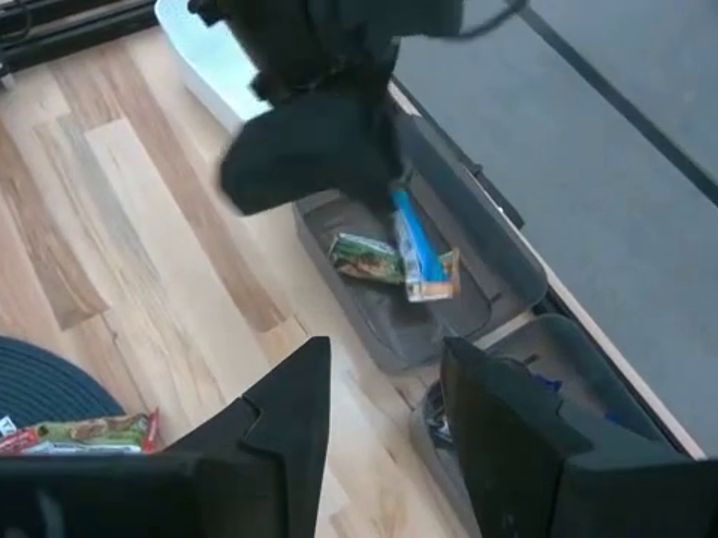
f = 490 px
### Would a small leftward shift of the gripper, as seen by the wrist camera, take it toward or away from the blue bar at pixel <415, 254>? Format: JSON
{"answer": "away from"}

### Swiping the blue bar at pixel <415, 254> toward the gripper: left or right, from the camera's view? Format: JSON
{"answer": "left"}

